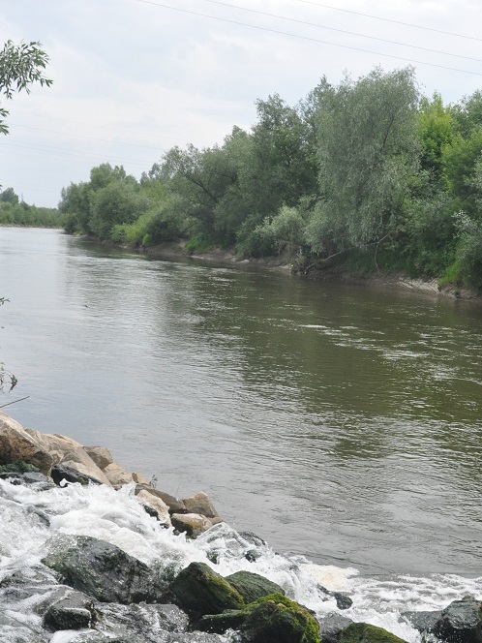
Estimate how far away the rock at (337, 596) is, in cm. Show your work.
Opposite edges: (319, 583), (347, 609)
Physical size ≈ 35.7 cm
Size in pixels = sqrt((347 - 319)^2 + (609 - 583)^2) = 38 px
Focal length ≈ 790 px
Distance from the camera = focal length * physical size / size in pixels = 790 * 35.7 / 38 = 742.2 cm
